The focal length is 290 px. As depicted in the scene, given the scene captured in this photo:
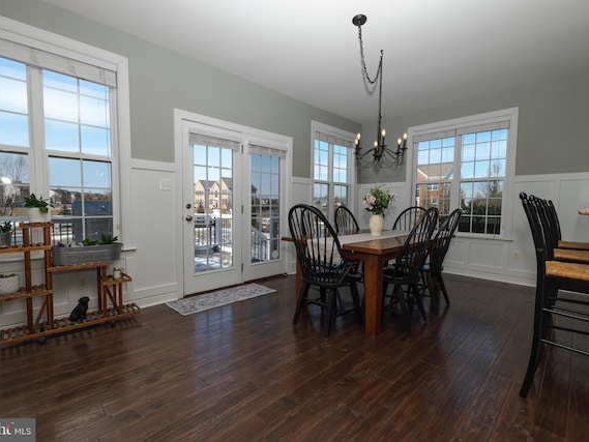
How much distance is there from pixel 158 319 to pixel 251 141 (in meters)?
2.43

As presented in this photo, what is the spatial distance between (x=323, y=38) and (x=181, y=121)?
1745mm

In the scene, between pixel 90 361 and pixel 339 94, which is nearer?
pixel 90 361

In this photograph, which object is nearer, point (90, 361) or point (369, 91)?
point (90, 361)

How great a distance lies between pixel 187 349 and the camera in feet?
7.19

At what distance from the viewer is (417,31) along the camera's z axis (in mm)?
2732

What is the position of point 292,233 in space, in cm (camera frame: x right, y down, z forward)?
(-2, 10, 244)

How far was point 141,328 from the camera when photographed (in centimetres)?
254

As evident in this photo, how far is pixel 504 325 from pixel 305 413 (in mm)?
2192

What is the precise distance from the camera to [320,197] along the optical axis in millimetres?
5085

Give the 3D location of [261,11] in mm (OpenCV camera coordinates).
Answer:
(-286, -1804, 2500)

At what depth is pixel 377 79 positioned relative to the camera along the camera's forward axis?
3787mm

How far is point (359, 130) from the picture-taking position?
5767mm

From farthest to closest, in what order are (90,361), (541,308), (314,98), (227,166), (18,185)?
(314,98), (227,166), (18,185), (90,361), (541,308)

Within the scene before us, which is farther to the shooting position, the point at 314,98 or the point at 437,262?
the point at 314,98

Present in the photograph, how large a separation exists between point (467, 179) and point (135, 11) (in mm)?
4746

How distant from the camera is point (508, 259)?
13.7ft

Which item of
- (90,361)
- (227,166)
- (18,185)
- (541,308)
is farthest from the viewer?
(227,166)

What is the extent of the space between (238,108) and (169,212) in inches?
64.0

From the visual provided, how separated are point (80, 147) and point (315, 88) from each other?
2929mm

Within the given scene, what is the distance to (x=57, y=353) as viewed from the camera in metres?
2.10

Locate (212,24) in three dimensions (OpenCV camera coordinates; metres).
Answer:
(-0.76, -1.82, 2.68)

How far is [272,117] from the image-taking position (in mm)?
4184
